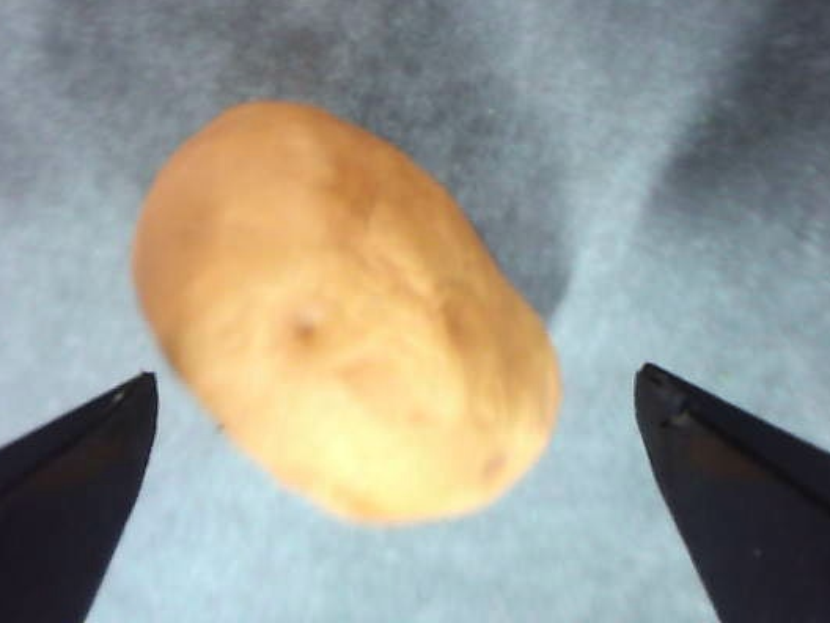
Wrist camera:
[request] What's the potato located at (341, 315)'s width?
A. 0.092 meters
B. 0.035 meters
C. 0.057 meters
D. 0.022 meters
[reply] C. 0.057 meters
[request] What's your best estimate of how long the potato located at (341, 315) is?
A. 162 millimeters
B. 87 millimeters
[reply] B. 87 millimeters
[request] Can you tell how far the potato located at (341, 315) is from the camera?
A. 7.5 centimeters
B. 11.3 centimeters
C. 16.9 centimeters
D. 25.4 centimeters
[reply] B. 11.3 centimeters
